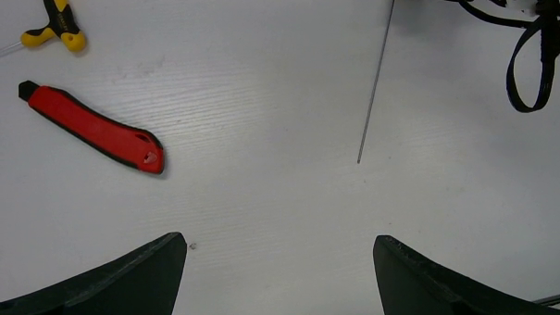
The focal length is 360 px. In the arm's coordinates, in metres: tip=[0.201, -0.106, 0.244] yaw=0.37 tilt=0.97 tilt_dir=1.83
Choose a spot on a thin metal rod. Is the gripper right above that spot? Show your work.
Thin metal rod: pixel (377, 79)
Going straight down, the gripper lands at: (252, 234)
Gap right in the picture ~ 0.136 m
Gap up in the picture ~ 0.174 m
Picture right, in the arm's axes = (cos(yaw), sin(yaw)) = (cos(0.37), sin(0.37)) = (0.932, 0.362)
Picture up, in the arm's axes = (-sin(yaw), cos(yaw)) = (-0.362, 0.932)
Move = gap right * picture right + gap up * picture up = 0.136 * (0.932, 0.362) + 0.174 * (-0.362, 0.932) = (0.064, 0.211) m
Goal = tip + move = (0.201, -0.106) + (0.064, 0.211) = (0.265, 0.105) m
Length of the move = sqrt(0.064**2 + 0.211**2) = 0.220 m
Lined up (within 0.02 m)? 0.220 >= 0.02, so no
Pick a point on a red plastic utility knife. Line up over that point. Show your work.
Red plastic utility knife: pixel (93, 132)
Going straight down, the gripper lands at: (252, 234)
Gap right in the picture ~ -0.154 m
Gap up in the picture ~ 0.097 m
Picture right, in the arm's axes = (cos(yaw), sin(yaw)) = (cos(0.37), sin(0.37)) = (0.932, 0.362)
Picture up, in the arm's axes = (-sin(yaw), cos(yaw)) = (-0.362, 0.932)
Move = gap right * picture right + gap up * picture up = -0.154 * (0.932, 0.362) + 0.097 * (-0.362, 0.932) = (-0.179, 0.035) m
Goal = tip + move = (0.201, -0.106) + (-0.179, 0.035) = (0.022, -0.071) m
Length of the move = sqrt((-0.179)**2 + 0.035**2) = 0.182 m
Already lined up (within 0.02 m)? 0.182 >= 0.02, so no
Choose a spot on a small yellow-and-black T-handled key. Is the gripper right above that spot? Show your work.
Small yellow-and-black T-handled key: pixel (56, 18)
Going straight down, the gripper lands at: (252, 234)
Gap right in the picture ~ -0.195 m
Gap up in the picture ~ 0.209 m
Picture right, in the arm's axes = (cos(yaw), sin(yaw)) = (cos(0.37), sin(0.37)) = (0.932, 0.362)
Picture up, in the arm's axes = (-sin(yaw), cos(yaw)) = (-0.362, 0.932)
Move = gap right * picture right + gap up * picture up = -0.195 * (0.932, 0.362) + 0.209 * (-0.362, 0.932) = (-0.257, 0.124) m
Goal = tip + move = (0.201, -0.106) + (-0.257, 0.124) = (-0.056, 0.018) m
Length of the move = sqrt((-0.257)**2 + 0.124**2) = 0.285 m
Lined up (within 0.02 m)? 0.285 >= 0.02, so no
